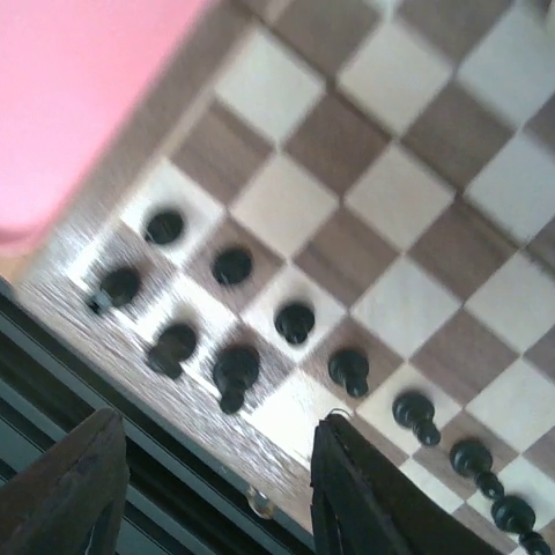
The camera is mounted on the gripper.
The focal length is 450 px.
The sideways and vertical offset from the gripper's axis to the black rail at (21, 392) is 10.4 cm to the left and 8.2 cm down.
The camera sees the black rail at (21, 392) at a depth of 23.1 cm.
